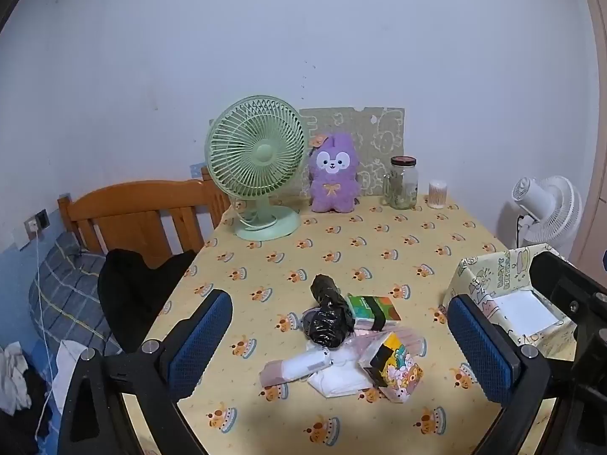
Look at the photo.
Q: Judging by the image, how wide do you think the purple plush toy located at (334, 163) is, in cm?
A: 12.2 centimetres
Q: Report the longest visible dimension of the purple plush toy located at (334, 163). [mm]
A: 221 millimetres
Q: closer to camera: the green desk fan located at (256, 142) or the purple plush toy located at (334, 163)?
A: the green desk fan
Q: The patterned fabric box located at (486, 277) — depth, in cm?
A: 33.3 centimetres
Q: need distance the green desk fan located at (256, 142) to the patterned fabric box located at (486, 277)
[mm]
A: 458 millimetres
